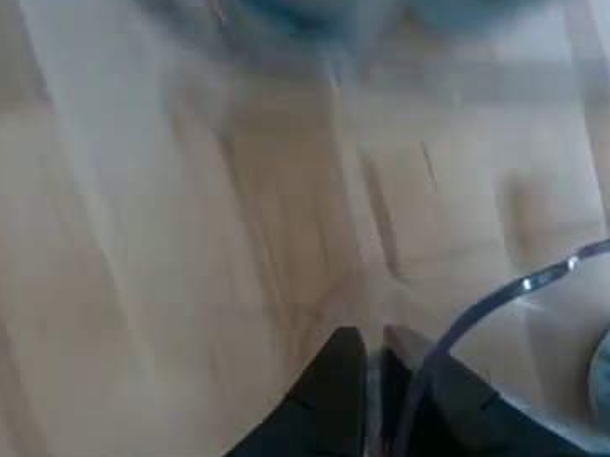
Depth reading at the surface at (441, 192), in centimetres? Answer in JSON.
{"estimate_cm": 18.6}
What is the distance between the camera and the surface at (541, 362), in centimetres? Answer in JSON.
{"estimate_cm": 19.4}
How far does the camera sit from the surface at (315, 400), in centimetres? Answer in JSON.
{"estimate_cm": 7.2}
